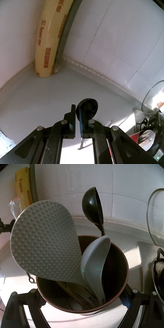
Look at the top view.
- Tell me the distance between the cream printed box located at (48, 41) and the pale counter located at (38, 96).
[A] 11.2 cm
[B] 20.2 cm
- [B] 20.2 cm
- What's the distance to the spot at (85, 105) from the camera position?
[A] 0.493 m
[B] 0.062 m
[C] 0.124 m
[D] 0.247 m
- [C] 0.124 m
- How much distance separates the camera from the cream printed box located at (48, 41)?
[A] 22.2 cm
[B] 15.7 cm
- [A] 22.2 cm
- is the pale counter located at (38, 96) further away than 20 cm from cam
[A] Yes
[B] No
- [A] Yes
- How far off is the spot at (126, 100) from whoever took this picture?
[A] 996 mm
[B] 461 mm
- [B] 461 mm
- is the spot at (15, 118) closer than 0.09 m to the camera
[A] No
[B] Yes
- [A] No
